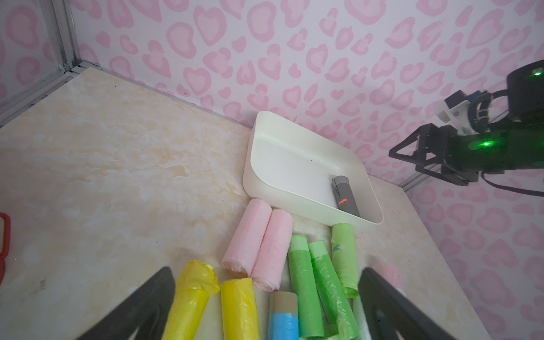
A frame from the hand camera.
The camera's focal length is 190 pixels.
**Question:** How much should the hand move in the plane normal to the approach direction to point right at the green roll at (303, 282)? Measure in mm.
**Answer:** Right: 62 mm, then down: 213 mm.

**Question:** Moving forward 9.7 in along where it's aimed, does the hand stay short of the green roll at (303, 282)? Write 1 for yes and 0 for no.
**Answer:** 0

